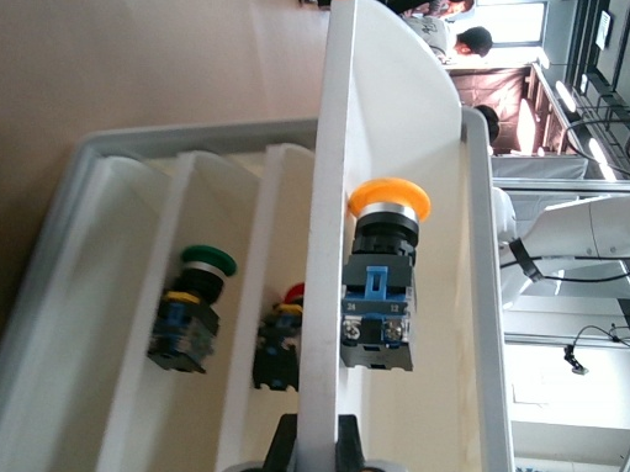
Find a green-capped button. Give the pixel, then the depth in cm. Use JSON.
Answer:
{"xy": [195, 312], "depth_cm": 29.5}

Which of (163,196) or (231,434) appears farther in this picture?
(163,196)

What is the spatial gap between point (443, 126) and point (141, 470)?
26.9 cm

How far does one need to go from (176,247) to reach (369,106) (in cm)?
15.3

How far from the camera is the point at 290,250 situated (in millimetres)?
331

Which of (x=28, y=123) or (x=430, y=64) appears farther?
(x=28, y=123)

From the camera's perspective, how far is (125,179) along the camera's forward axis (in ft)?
1.198

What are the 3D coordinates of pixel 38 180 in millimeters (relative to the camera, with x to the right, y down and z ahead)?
(-180, -36, 327)

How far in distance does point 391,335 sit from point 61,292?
24.2 cm

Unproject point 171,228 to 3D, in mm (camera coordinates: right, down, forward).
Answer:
(-93, -4, 321)

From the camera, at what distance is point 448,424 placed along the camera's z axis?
0.255 m

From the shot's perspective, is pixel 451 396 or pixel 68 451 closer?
pixel 451 396

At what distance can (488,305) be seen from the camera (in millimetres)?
235

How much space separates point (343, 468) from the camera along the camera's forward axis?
0.121 meters

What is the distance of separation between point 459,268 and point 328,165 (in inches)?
5.73

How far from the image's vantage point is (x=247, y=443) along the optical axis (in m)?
0.254

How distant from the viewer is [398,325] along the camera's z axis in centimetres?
17.3

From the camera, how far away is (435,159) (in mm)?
298
